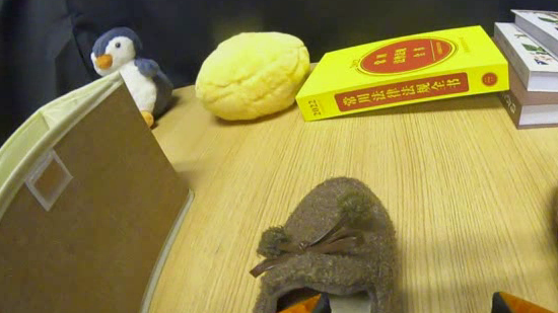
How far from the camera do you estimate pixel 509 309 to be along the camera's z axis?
0.097 metres

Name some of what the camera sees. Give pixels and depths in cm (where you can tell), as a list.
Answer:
- yellow book (407, 71): 37.6 cm
- table (463, 165): 28.7 cm
- yellow bun-shaped plush (252, 74): 43.1 cm
- toy penguin (126, 69)
- storage box (67, 236)

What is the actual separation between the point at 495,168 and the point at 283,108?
0.989 ft

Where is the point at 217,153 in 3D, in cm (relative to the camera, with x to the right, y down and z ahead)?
(-8.4, -0.5, 44.3)

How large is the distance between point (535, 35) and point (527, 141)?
0.233 meters

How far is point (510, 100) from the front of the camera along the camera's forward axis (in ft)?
1.069

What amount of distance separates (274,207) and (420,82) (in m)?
0.235

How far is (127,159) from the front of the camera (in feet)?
0.937

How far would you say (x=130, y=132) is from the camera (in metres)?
0.293

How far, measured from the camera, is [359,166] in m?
0.336

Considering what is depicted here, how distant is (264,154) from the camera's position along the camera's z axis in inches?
16.03

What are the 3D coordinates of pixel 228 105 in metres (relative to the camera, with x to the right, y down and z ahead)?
(-0.072, -0.077, 0.453)

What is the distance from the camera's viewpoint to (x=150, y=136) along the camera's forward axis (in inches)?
12.59

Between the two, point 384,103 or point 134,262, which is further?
point 384,103

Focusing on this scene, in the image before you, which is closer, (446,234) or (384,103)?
(446,234)

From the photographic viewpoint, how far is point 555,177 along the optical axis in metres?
0.229

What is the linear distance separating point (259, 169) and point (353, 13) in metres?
0.441

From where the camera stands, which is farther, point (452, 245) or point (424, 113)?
point (424, 113)
